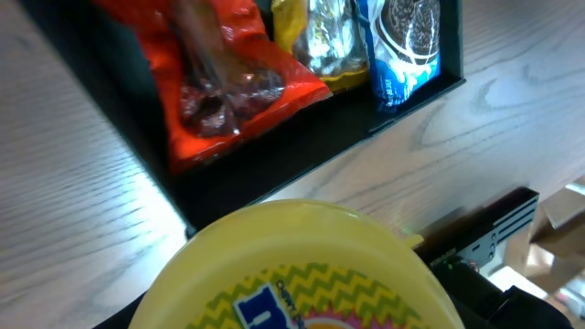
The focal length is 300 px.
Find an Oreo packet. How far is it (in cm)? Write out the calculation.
Pixel: (398, 22)
Opposite edges: (367, 54), (438, 54)
Apparent span = 438 - 367 = 71 px
Real span ≈ 3.9 cm
Distance from the camera = focal length × real span / apparent span = 300 × 3.9 / 71 = 16.5 cm
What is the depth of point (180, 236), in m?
0.238
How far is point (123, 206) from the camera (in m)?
0.210
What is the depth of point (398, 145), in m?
0.304
